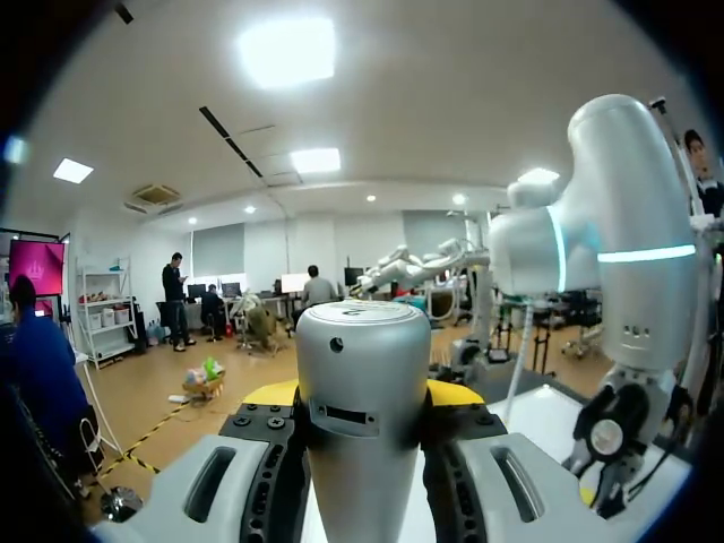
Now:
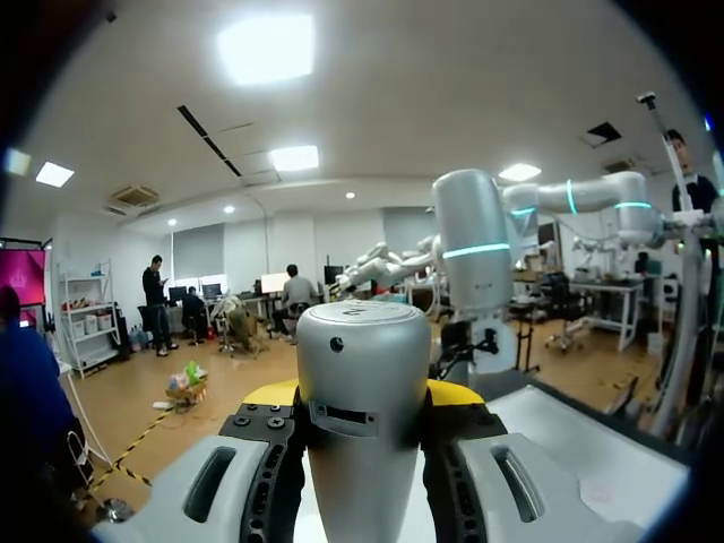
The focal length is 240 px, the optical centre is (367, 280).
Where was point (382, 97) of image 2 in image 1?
[403, 101]
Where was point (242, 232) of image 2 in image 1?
[263, 232]
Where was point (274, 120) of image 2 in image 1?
[295, 122]
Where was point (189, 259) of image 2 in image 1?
[209, 257]
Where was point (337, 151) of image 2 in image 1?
[358, 153]
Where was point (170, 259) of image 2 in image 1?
[189, 257]
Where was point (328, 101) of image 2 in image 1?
[349, 104]
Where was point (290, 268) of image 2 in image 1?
[311, 269]
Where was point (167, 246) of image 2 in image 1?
[187, 244]
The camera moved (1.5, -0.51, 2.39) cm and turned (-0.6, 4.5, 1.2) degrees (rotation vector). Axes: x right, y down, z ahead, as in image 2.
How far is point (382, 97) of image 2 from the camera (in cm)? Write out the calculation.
Same point in image 1: (403, 101)
Lens distortion: too large to triangulate
Depth ~ 170.7 cm
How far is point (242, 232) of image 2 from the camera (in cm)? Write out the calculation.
Same point in image 1: (263, 232)
Lens distortion: too large to triangulate
Depth ~ 443.7 cm
